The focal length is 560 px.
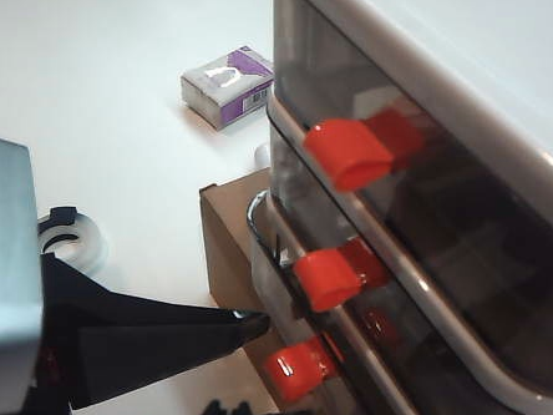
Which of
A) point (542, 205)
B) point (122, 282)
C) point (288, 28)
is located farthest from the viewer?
point (122, 282)

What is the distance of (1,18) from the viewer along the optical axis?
1.898 feet

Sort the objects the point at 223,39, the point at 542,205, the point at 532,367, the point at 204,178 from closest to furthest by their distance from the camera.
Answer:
the point at 542,205
the point at 532,367
the point at 204,178
the point at 223,39

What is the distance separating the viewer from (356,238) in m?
0.144

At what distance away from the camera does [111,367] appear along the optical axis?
0.649 ft

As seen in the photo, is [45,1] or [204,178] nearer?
[204,178]

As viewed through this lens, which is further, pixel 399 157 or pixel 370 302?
pixel 370 302

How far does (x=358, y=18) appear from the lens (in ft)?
0.362

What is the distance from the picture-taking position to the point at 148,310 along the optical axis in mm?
195

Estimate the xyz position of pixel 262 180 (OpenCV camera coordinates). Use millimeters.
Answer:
(-8, -15, 301)

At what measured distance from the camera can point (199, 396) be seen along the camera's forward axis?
1.030ft

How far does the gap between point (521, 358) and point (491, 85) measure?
5.2 centimetres

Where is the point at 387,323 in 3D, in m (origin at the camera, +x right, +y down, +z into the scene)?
(0.029, 0.031, 0.149)

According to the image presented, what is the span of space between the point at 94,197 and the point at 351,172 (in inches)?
13.15

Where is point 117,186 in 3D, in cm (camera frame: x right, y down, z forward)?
(-11.8, -1.6, 42.1)

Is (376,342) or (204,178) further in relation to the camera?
(204,178)

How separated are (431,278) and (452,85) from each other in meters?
0.048

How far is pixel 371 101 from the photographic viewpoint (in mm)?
116

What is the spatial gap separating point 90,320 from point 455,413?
0.382 feet

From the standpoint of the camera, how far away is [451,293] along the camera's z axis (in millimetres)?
119

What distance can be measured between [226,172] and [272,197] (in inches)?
9.70

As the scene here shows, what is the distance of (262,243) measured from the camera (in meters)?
0.213

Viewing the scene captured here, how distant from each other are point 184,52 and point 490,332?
482 mm
